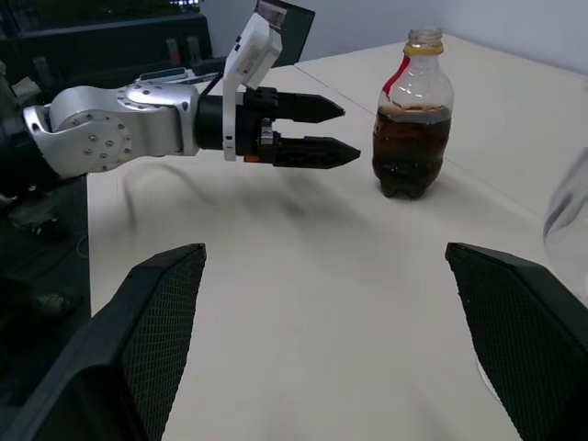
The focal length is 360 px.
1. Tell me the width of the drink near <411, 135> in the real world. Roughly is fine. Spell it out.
sixty-three millimetres
